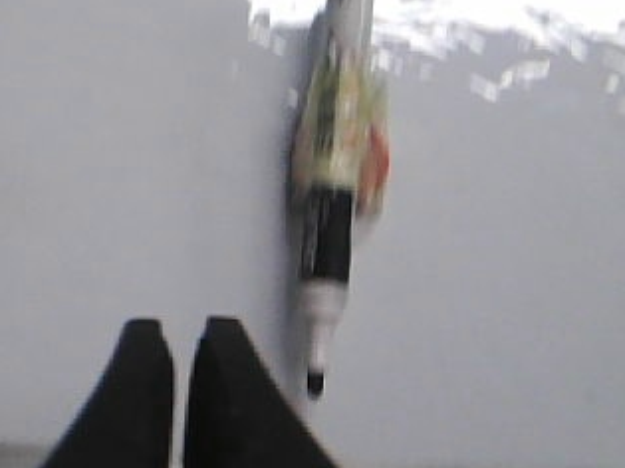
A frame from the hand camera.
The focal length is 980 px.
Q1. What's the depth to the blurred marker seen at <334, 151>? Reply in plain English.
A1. Roughly 291 millimetres.

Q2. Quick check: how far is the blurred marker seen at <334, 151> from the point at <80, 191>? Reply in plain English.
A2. It comes to 81 millimetres.

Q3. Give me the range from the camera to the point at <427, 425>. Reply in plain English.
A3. It's about 300 millimetres away.

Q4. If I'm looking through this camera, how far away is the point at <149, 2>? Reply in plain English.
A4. It's about 320 millimetres away.

